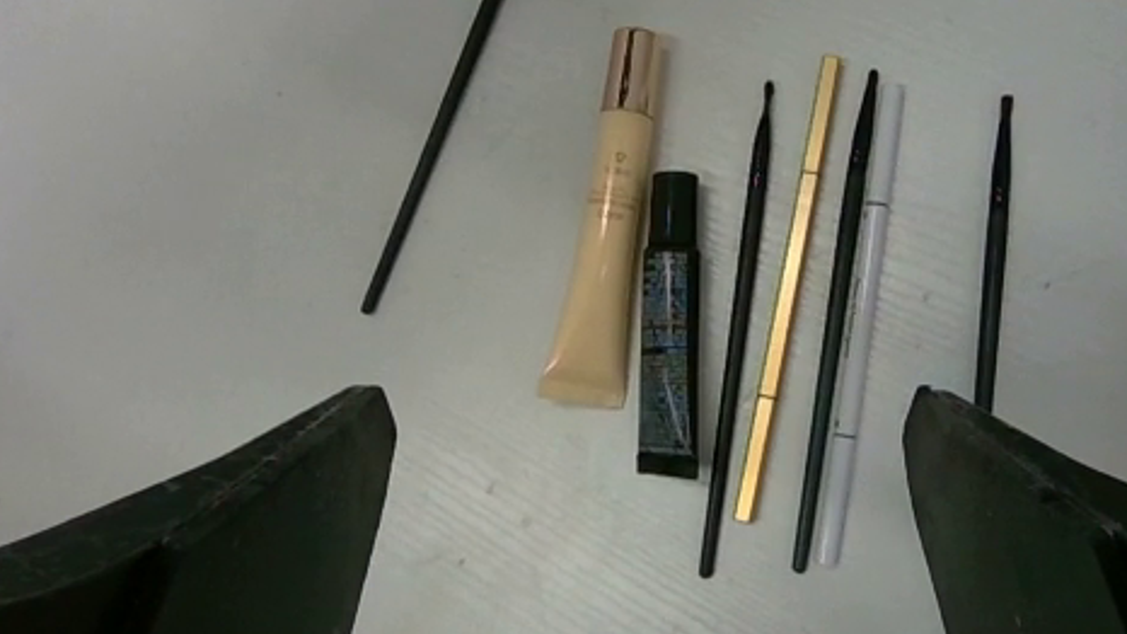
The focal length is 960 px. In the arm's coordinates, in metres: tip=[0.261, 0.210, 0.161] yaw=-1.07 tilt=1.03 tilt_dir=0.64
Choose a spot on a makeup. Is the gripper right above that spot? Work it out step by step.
Makeup: at (789, 291)
Spot straight below the gripper: (767, 416)
Offset right in the picture ≈ 0.008 m
Offset up in the picture ≈ 0.039 m
Picture right, in the arm's axes = (cos(yaw), sin(yaw)) = (cos(-1.07), sin(-1.07)) = (0.480, -0.877)
Picture up, in the arm's axes = (-sin(yaw), cos(yaw)) = (0.877, 0.480)
Move = offset right · picture right + offset up · picture up = 0.008 · (0.480, -0.877) + 0.039 · (0.877, 0.480) = (0.038, 0.012) m
Target = tip + move = (0.261, 0.210) + (0.038, 0.012) = (0.299, 0.222) m
Length of the move = √(0.038² + 0.012²) = 0.040 m
Lined up (within 0.02 m)? 0.040 ≥ 0.02, so no
